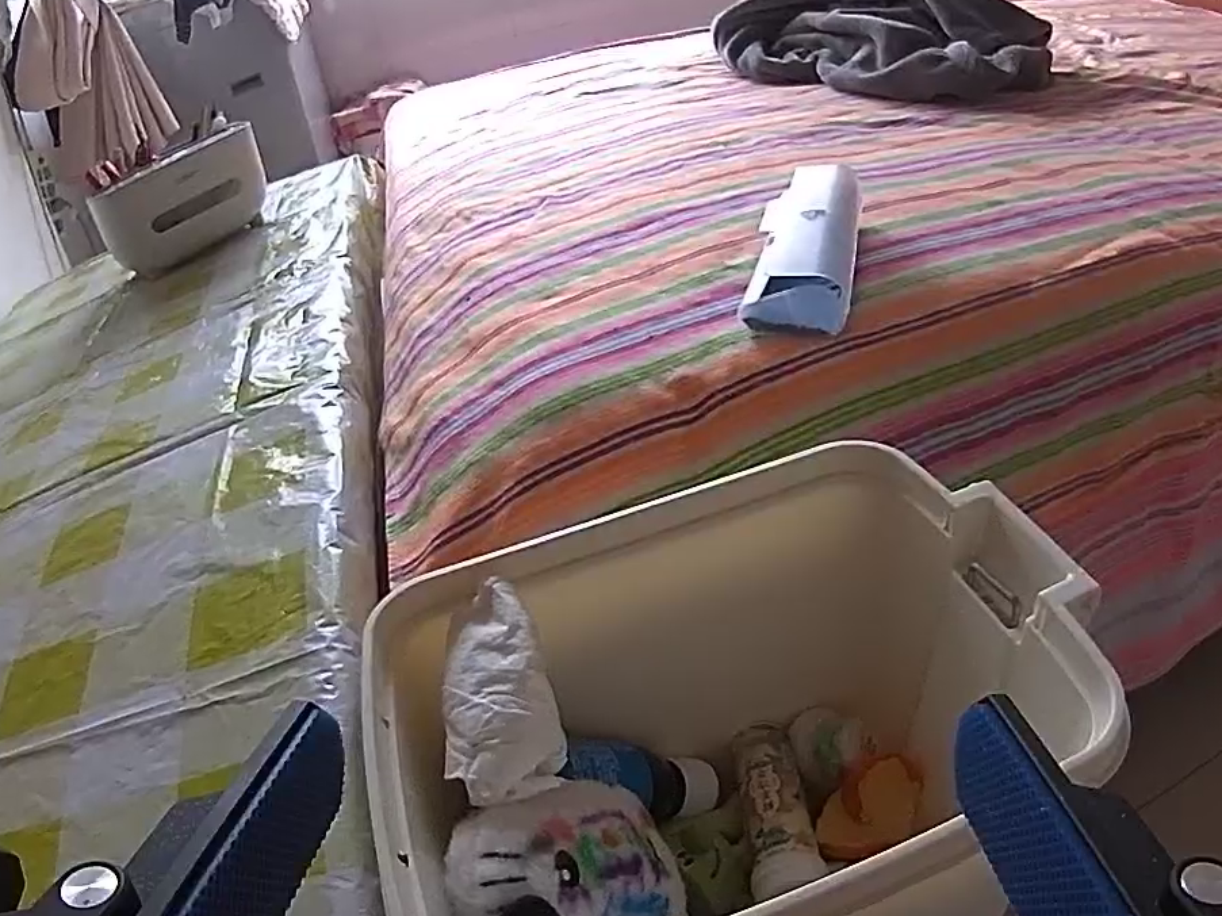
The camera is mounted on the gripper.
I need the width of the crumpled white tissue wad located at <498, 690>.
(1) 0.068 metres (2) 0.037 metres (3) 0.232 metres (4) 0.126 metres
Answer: (2)
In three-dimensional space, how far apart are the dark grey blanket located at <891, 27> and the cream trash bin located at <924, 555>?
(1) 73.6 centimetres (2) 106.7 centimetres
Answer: (1)
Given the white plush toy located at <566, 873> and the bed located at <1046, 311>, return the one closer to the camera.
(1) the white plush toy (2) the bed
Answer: (1)
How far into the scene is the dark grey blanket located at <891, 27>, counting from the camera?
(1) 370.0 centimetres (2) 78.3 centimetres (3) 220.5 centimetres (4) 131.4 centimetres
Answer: (2)
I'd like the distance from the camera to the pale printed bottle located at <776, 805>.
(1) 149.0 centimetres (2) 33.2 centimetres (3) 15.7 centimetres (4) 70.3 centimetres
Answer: (2)
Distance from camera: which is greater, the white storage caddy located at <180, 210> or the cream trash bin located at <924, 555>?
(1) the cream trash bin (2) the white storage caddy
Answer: (2)
